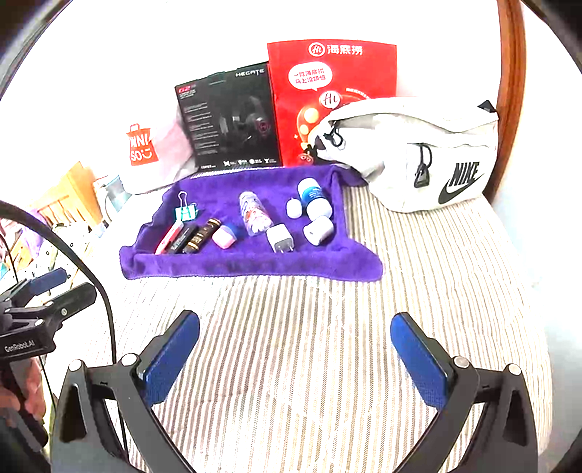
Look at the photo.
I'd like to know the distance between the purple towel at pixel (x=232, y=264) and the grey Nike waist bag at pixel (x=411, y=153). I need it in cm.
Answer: Straight line: 28.9 cm.
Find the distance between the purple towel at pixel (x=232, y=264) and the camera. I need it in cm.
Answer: 27.7 cm.
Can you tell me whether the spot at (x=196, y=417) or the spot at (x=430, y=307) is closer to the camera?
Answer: I'd say the spot at (x=196, y=417).
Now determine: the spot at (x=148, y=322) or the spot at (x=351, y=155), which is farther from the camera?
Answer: My answer is the spot at (x=351, y=155).
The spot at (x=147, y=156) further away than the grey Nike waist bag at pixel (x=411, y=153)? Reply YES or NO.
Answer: YES
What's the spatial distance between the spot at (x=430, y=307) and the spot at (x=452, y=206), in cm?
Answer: roughly 23.8 cm
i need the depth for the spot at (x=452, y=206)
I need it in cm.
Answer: I'd estimate 35.2 cm.
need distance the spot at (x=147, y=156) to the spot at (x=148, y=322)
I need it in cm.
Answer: The distance is about 36.1 cm.
